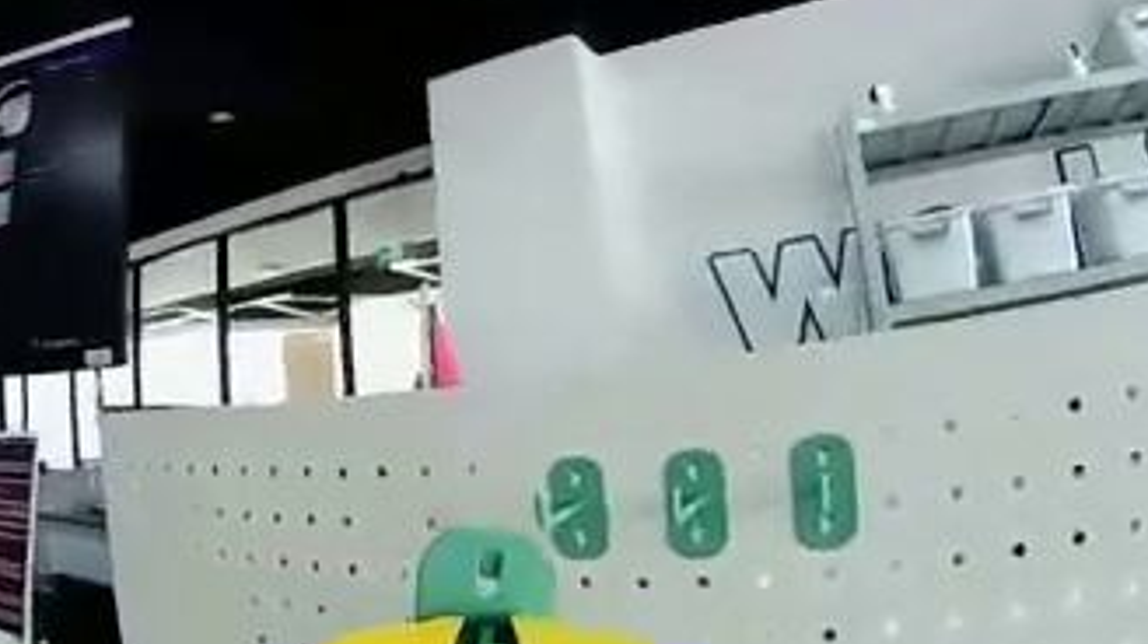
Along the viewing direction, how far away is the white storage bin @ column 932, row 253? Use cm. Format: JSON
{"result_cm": 182}

